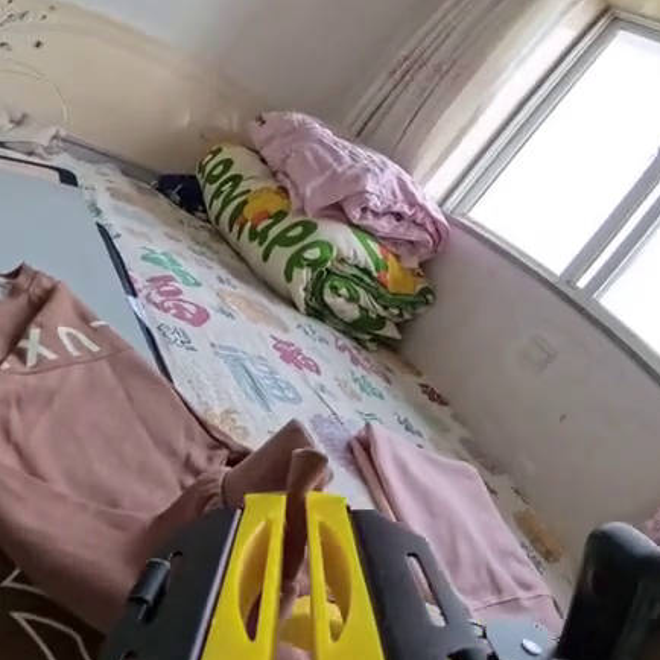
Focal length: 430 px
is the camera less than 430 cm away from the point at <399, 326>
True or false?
True
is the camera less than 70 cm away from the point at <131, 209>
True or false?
False
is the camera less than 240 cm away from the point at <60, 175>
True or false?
True
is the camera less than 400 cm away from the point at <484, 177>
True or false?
True
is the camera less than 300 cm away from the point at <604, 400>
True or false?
True
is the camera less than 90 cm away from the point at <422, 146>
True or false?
False
